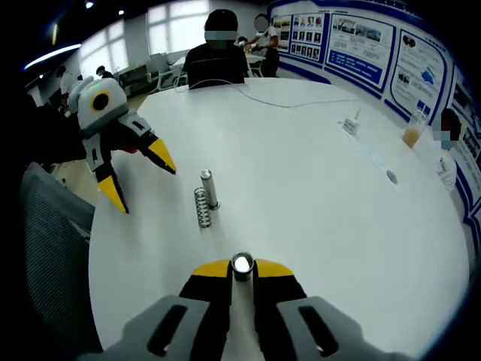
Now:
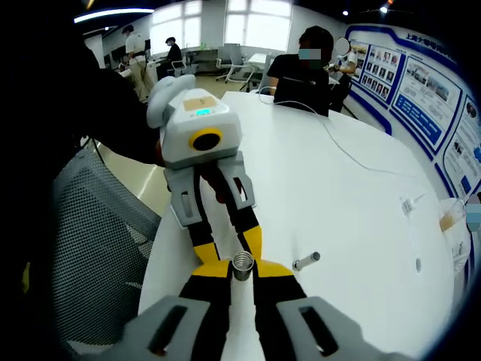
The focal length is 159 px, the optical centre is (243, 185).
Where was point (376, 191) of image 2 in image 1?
[304, 122]
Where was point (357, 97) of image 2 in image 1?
[289, 66]
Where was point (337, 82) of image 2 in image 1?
[264, 57]
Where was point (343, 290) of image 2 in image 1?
[289, 220]
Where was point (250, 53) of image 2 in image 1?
[177, 58]
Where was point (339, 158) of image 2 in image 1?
[254, 108]
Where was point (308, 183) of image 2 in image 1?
[218, 135]
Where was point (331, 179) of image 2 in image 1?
[244, 125]
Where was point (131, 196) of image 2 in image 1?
[69, 193]
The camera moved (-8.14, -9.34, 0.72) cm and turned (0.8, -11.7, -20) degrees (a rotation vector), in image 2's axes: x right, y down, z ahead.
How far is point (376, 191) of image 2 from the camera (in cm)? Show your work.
Match in image 1: (304, 122)
Lens distortion: too large to triangulate
Estimated depth ~ 30.2 cm
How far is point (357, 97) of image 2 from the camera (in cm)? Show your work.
Match in image 1: (289, 66)
Lens distortion: too large to triangulate
Estimated depth ~ 238.3 cm
